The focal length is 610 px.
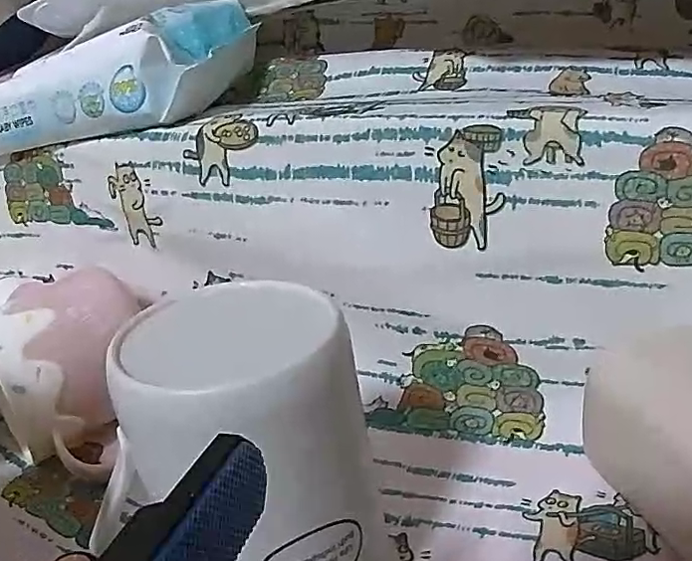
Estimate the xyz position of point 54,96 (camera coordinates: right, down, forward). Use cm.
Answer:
(-18.4, -10.5, 33.1)

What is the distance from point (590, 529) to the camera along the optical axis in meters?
0.218

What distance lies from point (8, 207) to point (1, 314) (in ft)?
0.487

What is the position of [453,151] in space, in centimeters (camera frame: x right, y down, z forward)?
(4.7, -5.7, 26.6)

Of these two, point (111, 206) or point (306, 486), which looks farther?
point (111, 206)

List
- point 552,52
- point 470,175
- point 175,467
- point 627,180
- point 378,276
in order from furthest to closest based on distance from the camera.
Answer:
point 552,52 → point 378,276 → point 470,175 → point 627,180 → point 175,467

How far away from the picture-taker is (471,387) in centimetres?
30.1

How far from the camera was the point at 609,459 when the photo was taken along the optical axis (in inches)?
8.69

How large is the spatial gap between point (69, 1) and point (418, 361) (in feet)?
1.046

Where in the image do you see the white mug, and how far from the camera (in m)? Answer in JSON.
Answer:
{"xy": [309, 420], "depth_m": 0.160}

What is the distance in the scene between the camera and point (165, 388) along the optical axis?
0.154 m

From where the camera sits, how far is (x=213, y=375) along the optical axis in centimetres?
15.6

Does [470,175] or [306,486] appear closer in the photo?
[306,486]

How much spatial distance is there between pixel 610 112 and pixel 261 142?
170mm

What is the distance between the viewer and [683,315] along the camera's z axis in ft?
0.806

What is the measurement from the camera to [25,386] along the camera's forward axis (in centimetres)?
27.1

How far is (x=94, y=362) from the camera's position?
0.979 feet
